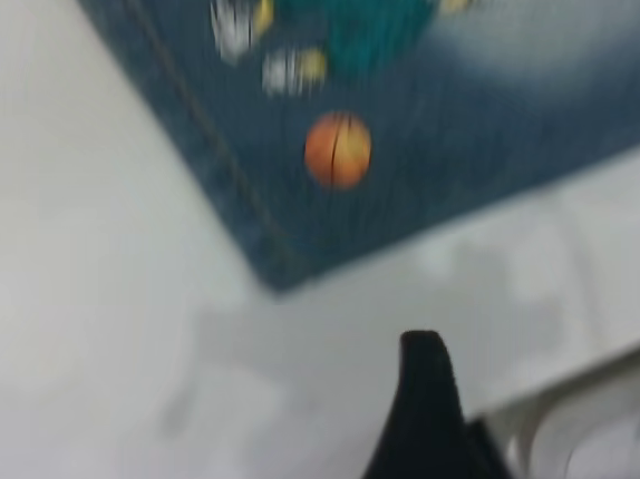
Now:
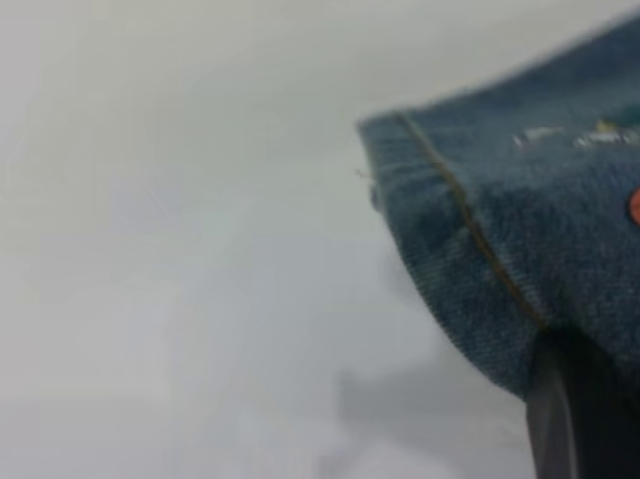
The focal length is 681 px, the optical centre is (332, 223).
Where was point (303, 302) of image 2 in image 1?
[85, 290]
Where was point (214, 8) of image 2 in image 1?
out of view
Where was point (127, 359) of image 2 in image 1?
out of view
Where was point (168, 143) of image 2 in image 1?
out of view
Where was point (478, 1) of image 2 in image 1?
out of view
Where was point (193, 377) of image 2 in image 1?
out of view
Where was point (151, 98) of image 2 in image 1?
out of view
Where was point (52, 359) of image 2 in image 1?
out of view
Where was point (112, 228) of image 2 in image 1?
out of view
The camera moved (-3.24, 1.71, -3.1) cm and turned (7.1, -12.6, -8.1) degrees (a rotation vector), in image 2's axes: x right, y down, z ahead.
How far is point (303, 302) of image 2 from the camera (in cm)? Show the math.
Match in image 1: (85, 290)
Lens distortion: small
Without the rotation = (85, 290) rotated by (-7.1, 12.6, 8.1) degrees = (229, 347)
Shift in x = 229 - 303 = -74 px
Pixels from centre = 229 - 332 = -103 px
Depth = (focal length * move right - pixels from centre * move ahead) / shift = (681 * (-3.24) - (-103) * (-3.1)) / (-74) = (-2206.44 - 319.3) / (-74) = -2525.74 / (-74) = 34.1 cm
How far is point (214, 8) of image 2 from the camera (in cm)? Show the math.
Match in image 1: out of view, so can't triangulate
Depth by eye ~ 37.2 cm
